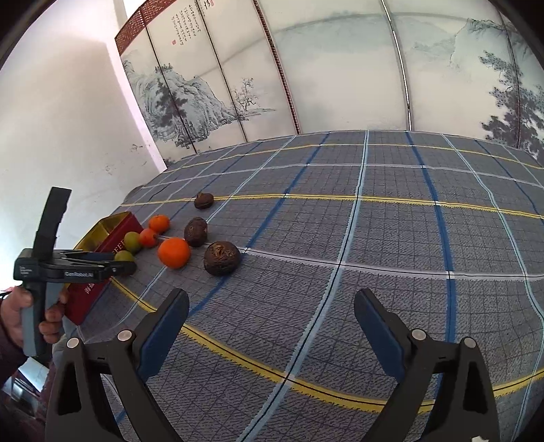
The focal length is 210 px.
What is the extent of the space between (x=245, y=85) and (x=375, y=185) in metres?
1.016

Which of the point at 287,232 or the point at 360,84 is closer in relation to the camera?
the point at 287,232

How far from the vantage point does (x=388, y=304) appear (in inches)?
5.25

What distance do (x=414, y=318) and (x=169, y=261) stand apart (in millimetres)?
253

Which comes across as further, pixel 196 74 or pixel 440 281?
pixel 196 74

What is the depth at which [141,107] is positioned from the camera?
4.613ft

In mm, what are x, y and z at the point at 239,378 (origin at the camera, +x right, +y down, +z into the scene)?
(-23, 111, 119)

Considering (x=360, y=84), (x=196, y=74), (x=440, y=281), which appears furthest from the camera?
(x=196, y=74)

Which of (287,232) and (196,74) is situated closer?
(287,232)

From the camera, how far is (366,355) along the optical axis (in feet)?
0.355

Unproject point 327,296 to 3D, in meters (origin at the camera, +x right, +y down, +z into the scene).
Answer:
(0.044, 0.060, 0.158)

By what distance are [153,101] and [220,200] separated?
1.613 meters

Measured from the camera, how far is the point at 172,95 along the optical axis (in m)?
1.237

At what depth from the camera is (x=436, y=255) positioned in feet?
0.490

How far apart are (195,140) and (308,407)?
1665 mm

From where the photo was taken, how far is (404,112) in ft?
2.049

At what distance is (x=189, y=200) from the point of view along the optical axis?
1.344 feet

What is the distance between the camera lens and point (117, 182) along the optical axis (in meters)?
1.462

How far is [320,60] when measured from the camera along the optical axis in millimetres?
639

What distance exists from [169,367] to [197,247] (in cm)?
16.0

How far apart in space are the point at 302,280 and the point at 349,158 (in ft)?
0.878

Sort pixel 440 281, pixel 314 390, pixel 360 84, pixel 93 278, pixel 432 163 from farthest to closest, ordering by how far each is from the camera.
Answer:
pixel 360 84 > pixel 432 163 > pixel 93 278 > pixel 440 281 > pixel 314 390

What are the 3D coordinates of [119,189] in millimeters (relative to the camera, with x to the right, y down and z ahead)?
(-1339, -295, 1495)
